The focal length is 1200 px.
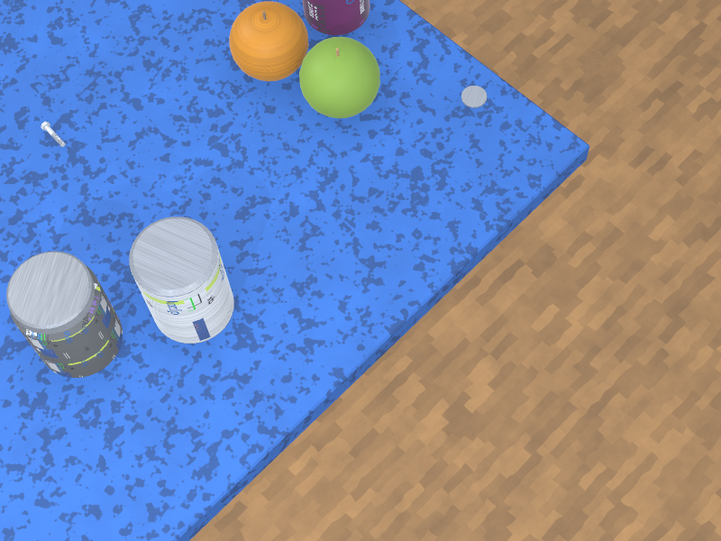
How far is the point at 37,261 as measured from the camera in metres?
0.994

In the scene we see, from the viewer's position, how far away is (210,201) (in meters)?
1.141

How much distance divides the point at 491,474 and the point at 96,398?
81.0cm

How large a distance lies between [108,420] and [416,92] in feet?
1.423

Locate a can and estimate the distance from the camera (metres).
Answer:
(182, 279), 0.984 metres

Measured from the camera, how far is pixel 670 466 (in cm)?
172.2

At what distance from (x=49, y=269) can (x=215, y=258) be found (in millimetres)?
137

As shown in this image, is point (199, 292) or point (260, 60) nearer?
point (199, 292)

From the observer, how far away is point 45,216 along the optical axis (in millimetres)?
1140

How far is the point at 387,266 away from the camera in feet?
3.623

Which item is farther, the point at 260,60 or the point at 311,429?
the point at 311,429

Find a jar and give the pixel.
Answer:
(64,314)

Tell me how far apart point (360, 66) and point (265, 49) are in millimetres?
94

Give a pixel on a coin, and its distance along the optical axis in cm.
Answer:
[474, 96], 117.8 cm

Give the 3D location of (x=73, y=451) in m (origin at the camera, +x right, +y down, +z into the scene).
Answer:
(-0.248, 0.156, 1.039)

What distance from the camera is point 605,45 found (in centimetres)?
204.2

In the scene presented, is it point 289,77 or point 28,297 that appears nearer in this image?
point 28,297

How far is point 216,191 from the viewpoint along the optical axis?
1.145 meters

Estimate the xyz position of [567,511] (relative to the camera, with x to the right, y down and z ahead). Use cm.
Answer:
(29.2, 34.1, 170.0)

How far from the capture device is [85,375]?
105.9 centimetres
